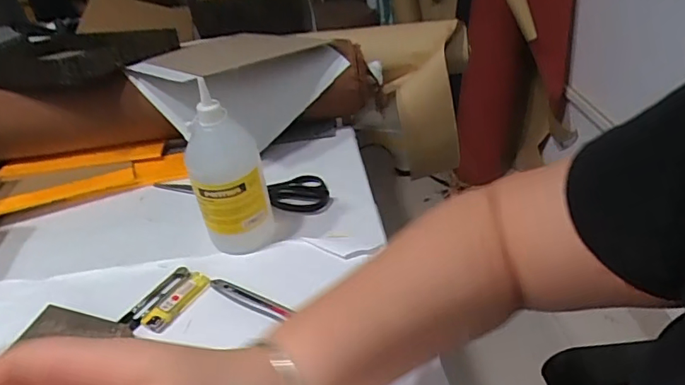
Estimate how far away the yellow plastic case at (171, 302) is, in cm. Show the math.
Edges: (147, 329), (205, 275)
True span ≈ 8.2 cm
Span in the image = sqrt((205 - 147)^2 + (329 - 275)^2) = 79 px
Focal length ≈ 500 px
Depth = focal length * true span / span in the image = 500 * 8.2 / 79 = 51.9 cm
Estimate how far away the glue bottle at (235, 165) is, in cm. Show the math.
Edges: (201, 77), (245, 253)
True span ≈ 20.0 cm
Span in the image = sqrt((245 - 201)^2 + (253 - 77)^2) = 181 px
Depth = focal length * true span / span in the image = 500 * 20.0 / 181 = 55.2 cm
